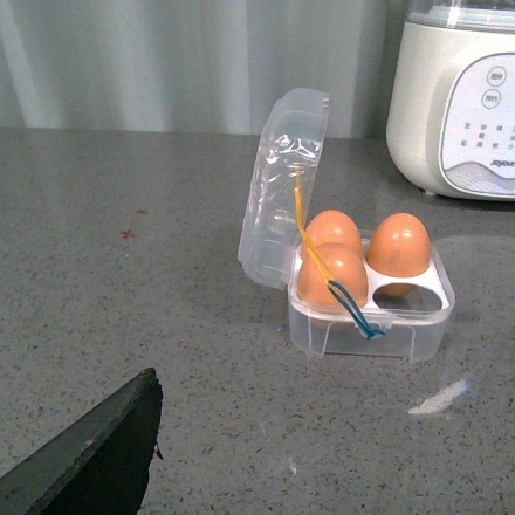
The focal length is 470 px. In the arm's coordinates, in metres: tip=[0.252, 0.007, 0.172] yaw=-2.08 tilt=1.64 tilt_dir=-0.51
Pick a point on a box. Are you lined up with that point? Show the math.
Box: at (412, 318)
Spot straight below the gripper: below the image
Error right in the image ≈ 0.051 m
Error up in the image ≈ 0.143 m
Image right, in the arm's axes = (cos(yaw), sin(yaw)) = (cos(-2.08), sin(-2.08)) = (-0.487, -0.873)
Image up, in the arm's axes = (-sin(yaw), cos(yaw)) = (0.873, -0.487)
Move = error right × image right + error up × image up = 0.051 × (-0.487, -0.873) + 0.143 × (0.873, -0.487) = (0.100, -0.114) m
Target = tip + move = (0.252, 0.007) + (0.100, -0.114) = (0.352, -0.107) m
Length of the move = √(0.100² + (-0.114)²) = 0.152 m
Lined up (within 0.02 m)? 0.152 ≥ 0.02, so no
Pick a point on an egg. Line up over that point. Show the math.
Egg: at (399, 248)
Spot straight below the gripper: below the image
Error right in the image ≈ 0.050 m
Error up in the image ≈ 0.190 m
Image right, in the arm's axes = (cos(yaw), sin(yaw)) = (cos(-2.08), sin(-2.08)) = (-0.487, -0.873)
Image up, in the arm's axes = (-sin(yaw), cos(yaw)) = (0.873, -0.487)
Move = error right × image right + error up × image up = 0.050 × (-0.487, -0.873) + 0.190 × (0.873, -0.487) = (0.142, -0.136) m
Target = tip + move = (0.252, 0.007) + (0.142, -0.136) = (0.394, -0.129) m
Length of the move = √(0.142² + (-0.136)²) = 0.197 m
Lined up to begin with (within 0.02 m)? 0.197 ≥ 0.02, so no
